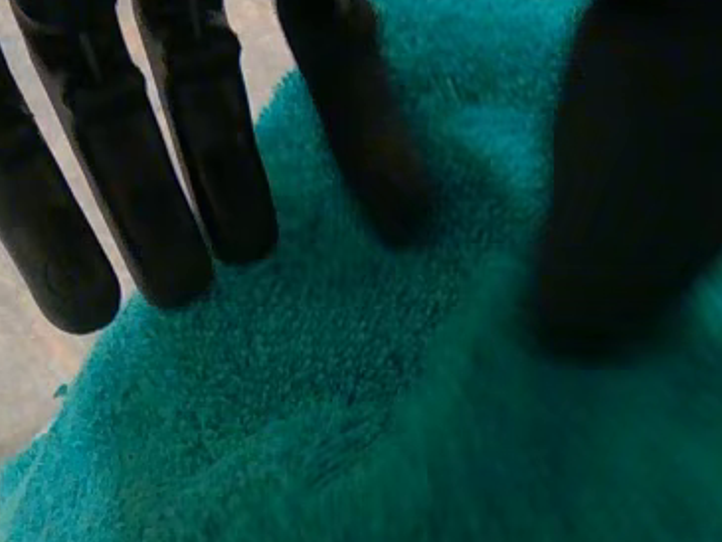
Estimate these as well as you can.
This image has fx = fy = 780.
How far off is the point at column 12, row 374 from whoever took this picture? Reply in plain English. The point at column 12, row 374 is at a depth of 477 millimetres.
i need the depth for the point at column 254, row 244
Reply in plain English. The camera sees the point at column 254, row 244 at a depth of 143 millimetres.
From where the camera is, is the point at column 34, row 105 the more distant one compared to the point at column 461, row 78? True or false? true
